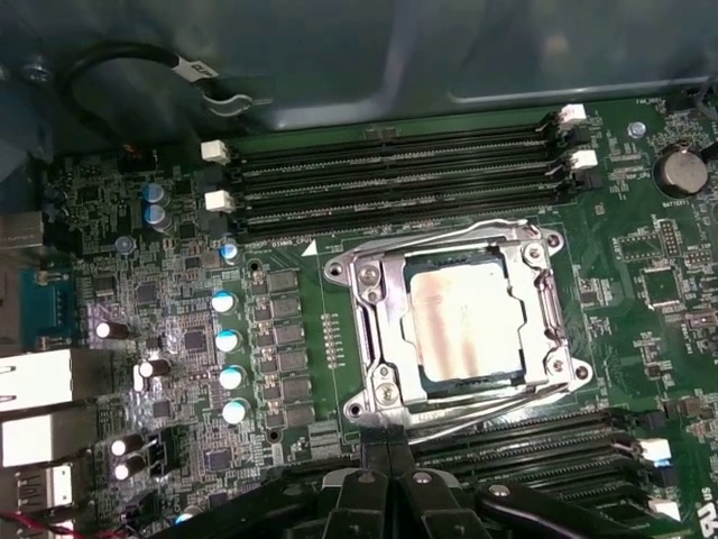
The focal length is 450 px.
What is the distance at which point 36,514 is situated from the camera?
0.145 m

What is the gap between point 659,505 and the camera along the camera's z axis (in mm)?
157

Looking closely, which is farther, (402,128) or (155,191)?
(402,128)

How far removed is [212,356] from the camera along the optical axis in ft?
0.566

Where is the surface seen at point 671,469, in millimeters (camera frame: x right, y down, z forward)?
(115, 71, 161)

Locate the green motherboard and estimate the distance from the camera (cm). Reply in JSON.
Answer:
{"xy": [181, 326], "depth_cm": 17.4}

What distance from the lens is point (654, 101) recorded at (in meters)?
0.207

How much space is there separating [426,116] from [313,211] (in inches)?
2.63

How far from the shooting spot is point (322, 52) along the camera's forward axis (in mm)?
151

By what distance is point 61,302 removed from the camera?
0.167m

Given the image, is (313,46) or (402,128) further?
(402,128)

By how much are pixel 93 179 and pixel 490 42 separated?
0.163 m

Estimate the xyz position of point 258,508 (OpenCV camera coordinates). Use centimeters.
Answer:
(-2.1, 5.1, 9.6)

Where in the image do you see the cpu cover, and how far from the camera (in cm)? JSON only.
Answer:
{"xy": [376, 294], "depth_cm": 17.7}

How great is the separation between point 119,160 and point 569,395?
0.683 ft

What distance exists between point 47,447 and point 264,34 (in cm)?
14.6

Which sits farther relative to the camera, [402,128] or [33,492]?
[402,128]

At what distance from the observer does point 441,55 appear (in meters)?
0.159

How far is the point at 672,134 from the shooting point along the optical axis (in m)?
0.205
